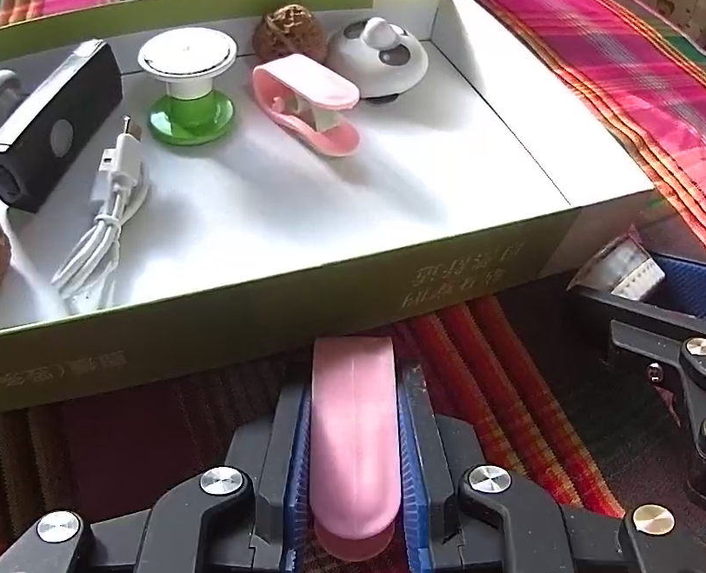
### Estimate the extra distance from the camera to the surface at x=682, y=240 compared with the surface at x=93, y=231. Measure in cm. Tell me briefly.
Something like 4.7 cm.

### What's the straight distance from the surface at x=682, y=240 over to the surface at x=7, y=319? Measure in cm. Tell me briefly.
roughly 24.4 cm

### Which sits closer to the camera, the surface at x=604, y=25 or the surface at x=7, y=319, in this frame? Tell me briefly.
That would be the surface at x=7, y=319.

### Estimate depth: the surface at x=243, y=364. Measure in cm. Tell me briefly.
It's roughly 13.7 cm from the lens.

### distance camera the surface at x=263, y=373
Measure in cm. Tell me briefly.
Roughly 13.7 cm.

### Please estimate how far the surface at x=665, y=464 lies from the surface at x=243, y=364. Measure in cm. Tell me briefly.
About 12.6 cm.

